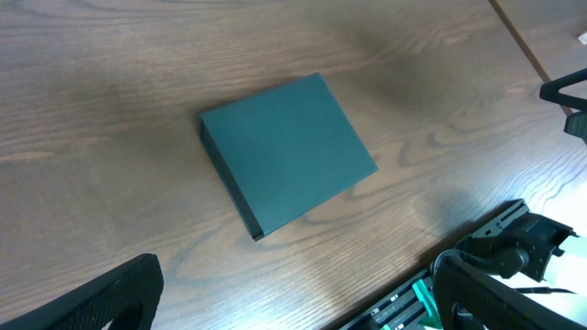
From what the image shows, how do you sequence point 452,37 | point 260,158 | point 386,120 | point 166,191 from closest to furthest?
point 260,158, point 166,191, point 386,120, point 452,37

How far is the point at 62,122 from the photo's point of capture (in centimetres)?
41.8

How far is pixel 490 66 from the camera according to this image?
75.6cm

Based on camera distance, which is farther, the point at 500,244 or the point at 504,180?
the point at 504,180

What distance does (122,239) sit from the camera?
0.396 meters

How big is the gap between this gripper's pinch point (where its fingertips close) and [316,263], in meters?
0.390

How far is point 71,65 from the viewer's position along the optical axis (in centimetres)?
44.6

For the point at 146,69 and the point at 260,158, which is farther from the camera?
the point at 146,69

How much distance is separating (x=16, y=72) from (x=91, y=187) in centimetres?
20.1

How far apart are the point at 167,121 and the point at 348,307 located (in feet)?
1.322

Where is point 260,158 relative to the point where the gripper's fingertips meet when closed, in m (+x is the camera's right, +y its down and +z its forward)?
(-0.046, -0.044, 0.306)

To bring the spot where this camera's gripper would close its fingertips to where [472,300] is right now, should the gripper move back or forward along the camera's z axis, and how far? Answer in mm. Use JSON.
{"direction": "back", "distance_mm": 21}

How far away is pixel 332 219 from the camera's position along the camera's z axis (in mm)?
496

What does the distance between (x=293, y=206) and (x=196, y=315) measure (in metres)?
0.195

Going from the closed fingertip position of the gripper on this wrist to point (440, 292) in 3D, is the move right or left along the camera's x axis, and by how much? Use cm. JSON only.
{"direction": "right", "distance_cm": 4.6}

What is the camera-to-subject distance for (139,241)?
0.401 m

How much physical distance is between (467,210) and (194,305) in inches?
20.61

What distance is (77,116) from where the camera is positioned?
0.426 metres

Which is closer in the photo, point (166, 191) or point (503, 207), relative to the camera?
point (166, 191)

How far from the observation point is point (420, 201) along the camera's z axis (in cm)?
56.1

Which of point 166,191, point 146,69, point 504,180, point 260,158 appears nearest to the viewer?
point 260,158

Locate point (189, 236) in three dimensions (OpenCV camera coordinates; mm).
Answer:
(-151, 101, 422)

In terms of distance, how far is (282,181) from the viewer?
0.400m

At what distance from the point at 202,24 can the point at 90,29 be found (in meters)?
0.176

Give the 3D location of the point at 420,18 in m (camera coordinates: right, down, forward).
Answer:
(0.308, -0.363, 0.731)

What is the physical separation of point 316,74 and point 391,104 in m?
0.215

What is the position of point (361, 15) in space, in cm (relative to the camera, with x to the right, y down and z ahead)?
(14.9, -34.1, 67.0)
